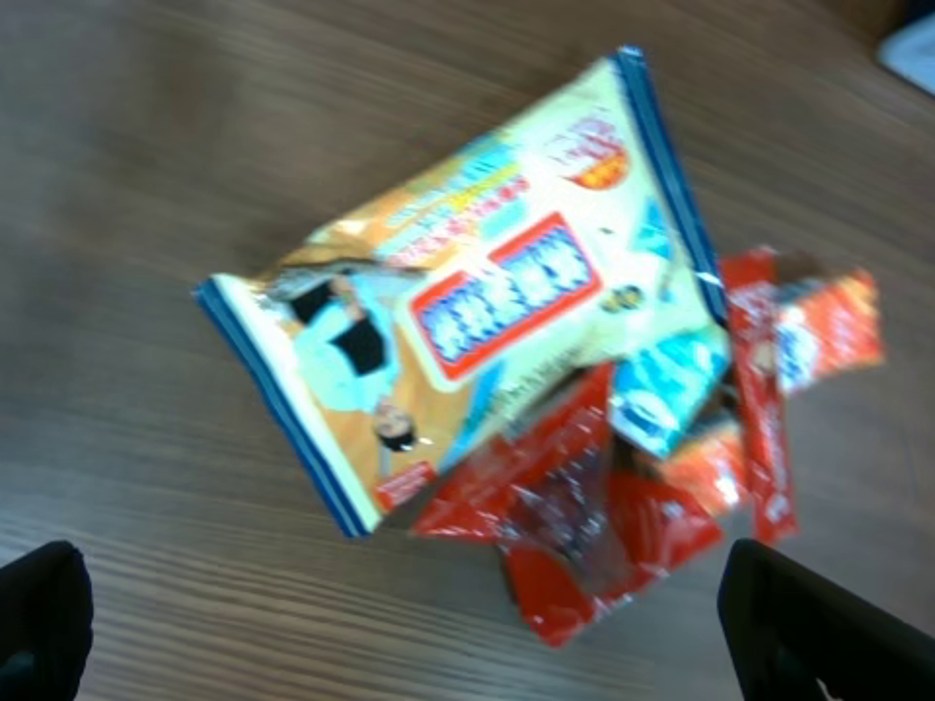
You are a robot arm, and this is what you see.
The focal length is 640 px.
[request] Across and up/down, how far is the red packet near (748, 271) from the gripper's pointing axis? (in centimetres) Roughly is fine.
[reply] 17 cm right, then 3 cm down.
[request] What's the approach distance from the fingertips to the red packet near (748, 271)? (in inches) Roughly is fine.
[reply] Around 9 in.
